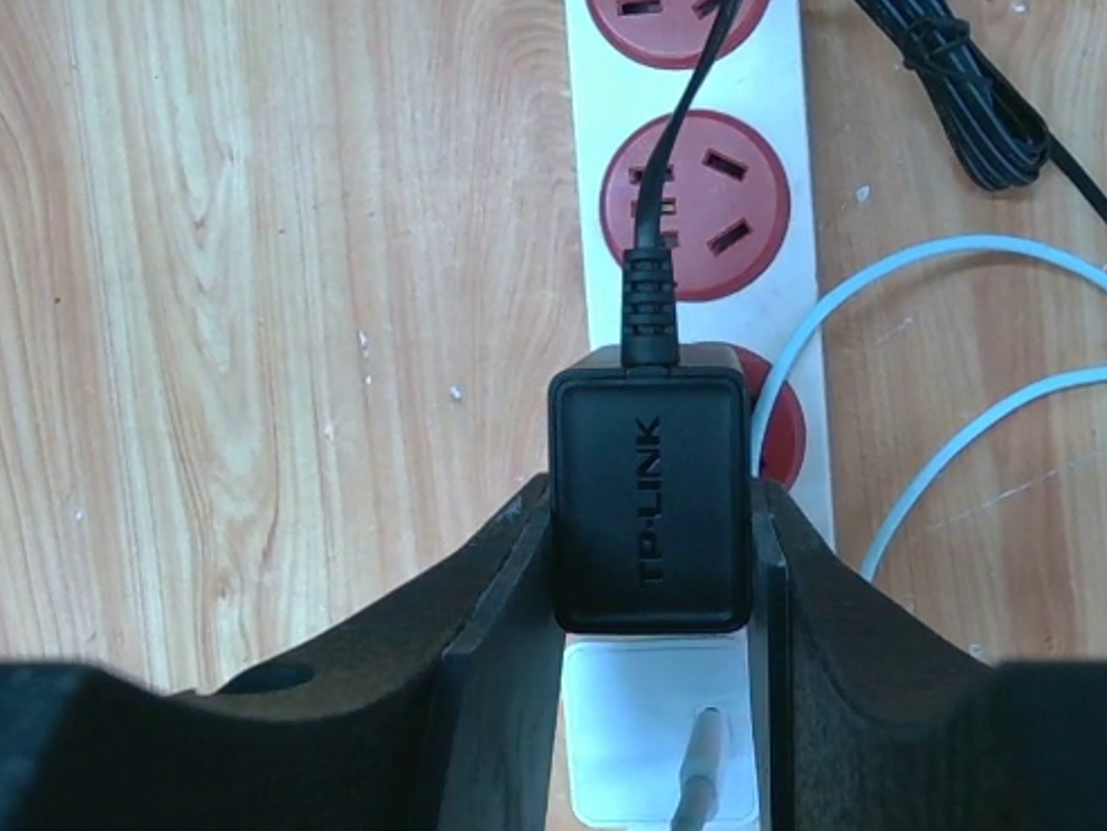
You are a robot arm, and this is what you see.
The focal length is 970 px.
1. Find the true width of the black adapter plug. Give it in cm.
2.6 cm.
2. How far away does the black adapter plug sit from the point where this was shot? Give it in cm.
12.5 cm.
